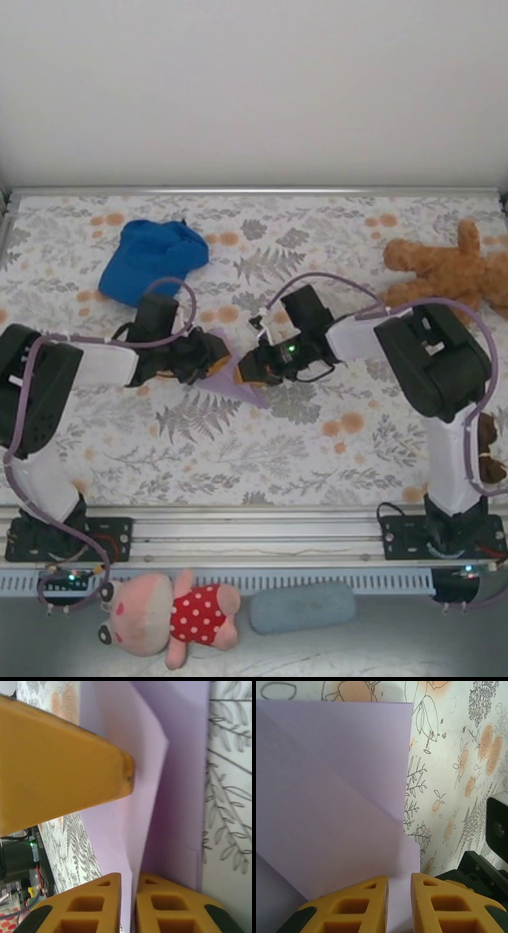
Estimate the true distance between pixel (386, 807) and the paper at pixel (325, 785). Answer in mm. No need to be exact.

30

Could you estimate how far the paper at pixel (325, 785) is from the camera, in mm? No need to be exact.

62

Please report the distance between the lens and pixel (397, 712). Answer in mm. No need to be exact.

75

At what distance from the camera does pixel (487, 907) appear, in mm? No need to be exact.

60

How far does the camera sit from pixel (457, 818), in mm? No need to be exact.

180

